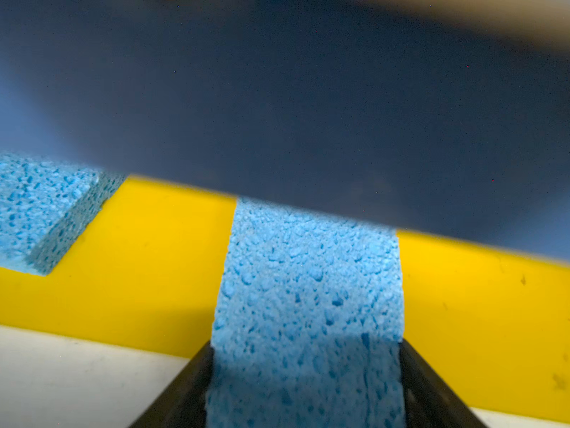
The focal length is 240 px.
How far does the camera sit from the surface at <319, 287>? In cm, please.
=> Looks like 9.4 cm.
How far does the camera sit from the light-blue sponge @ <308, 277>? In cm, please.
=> Looks like 9.6 cm.
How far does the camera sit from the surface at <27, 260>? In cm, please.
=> Looks like 12.2 cm.
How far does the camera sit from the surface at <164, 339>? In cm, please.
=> Looks like 11.9 cm.
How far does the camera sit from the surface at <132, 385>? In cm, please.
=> Looks like 11.9 cm.
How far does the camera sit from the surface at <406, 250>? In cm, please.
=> Looks like 15.3 cm.
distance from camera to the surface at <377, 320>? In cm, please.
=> Around 8.8 cm.
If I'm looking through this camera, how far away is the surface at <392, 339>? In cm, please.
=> Around 8.5 cm.
